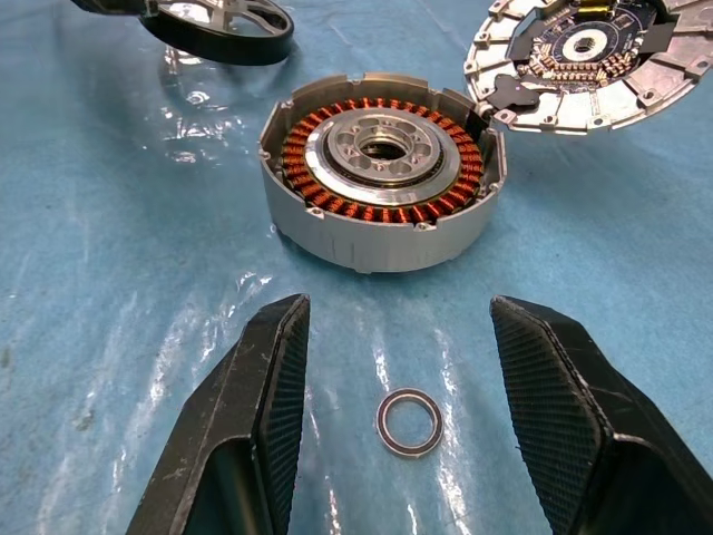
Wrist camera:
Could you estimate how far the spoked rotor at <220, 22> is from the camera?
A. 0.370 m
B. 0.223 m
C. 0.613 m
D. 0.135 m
B. 0.223 m
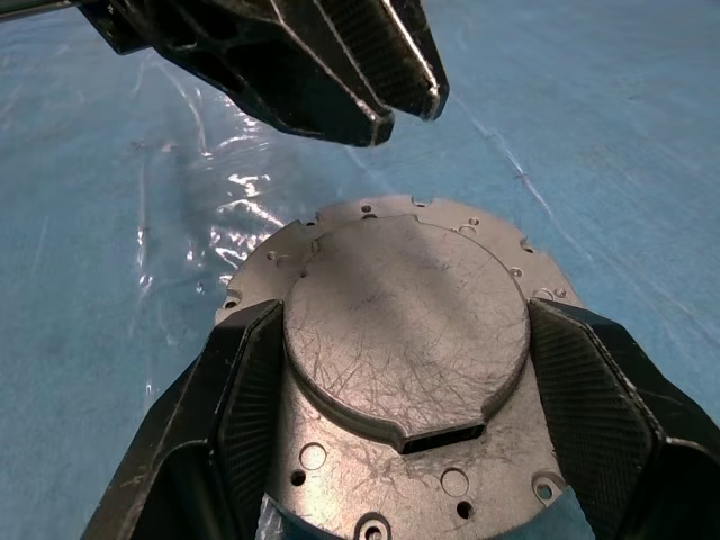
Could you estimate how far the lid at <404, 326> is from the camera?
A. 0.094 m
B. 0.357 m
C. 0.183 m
A. 0.094 m
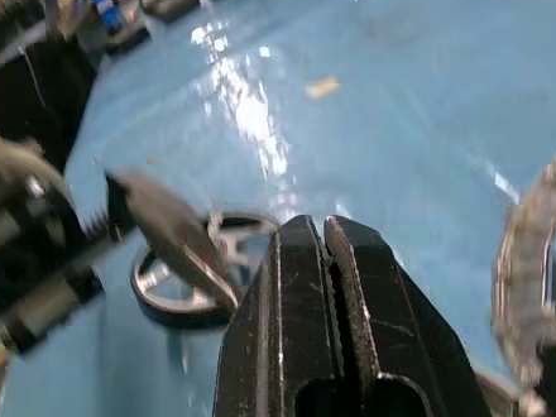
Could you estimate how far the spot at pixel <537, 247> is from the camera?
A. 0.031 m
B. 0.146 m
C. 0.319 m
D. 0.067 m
B. 0.146 m
